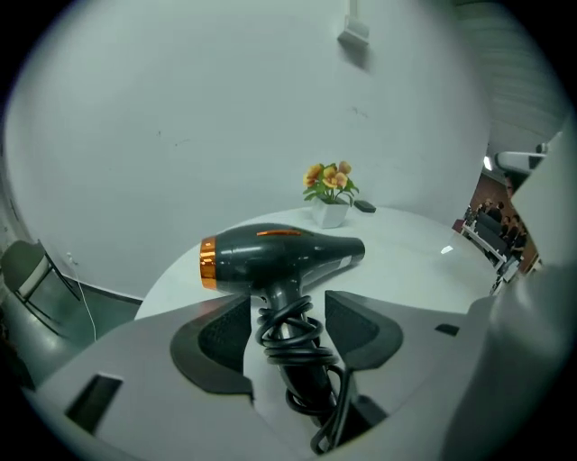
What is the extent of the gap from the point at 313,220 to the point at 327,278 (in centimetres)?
19.1

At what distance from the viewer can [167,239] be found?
419 mm

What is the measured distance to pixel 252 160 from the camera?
0.351 metres

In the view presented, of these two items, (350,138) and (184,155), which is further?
(350,138)

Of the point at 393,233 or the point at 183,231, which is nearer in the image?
the point at 393,233

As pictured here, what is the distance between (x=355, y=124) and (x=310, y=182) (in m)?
0.273

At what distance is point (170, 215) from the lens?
377 millimetres

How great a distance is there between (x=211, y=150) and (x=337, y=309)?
42.6 cm

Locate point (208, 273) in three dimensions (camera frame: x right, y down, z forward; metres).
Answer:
(-0.081, 0.045, 0.122)

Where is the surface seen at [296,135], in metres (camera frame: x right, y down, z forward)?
(0.021, -0.260, 0.333)

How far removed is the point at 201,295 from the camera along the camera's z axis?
0.162m

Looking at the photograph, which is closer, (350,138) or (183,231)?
(350,138)

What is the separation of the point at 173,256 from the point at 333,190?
2.104 feet

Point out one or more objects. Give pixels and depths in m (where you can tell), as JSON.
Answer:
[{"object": "small potted flower", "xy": [329, 194], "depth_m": 0.318}, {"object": "hair dryer", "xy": [279, 256]}]

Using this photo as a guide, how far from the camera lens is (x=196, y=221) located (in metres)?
0.413

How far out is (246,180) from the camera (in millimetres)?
378

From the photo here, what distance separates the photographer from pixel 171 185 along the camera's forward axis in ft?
1.079

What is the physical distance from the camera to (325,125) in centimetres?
32.8
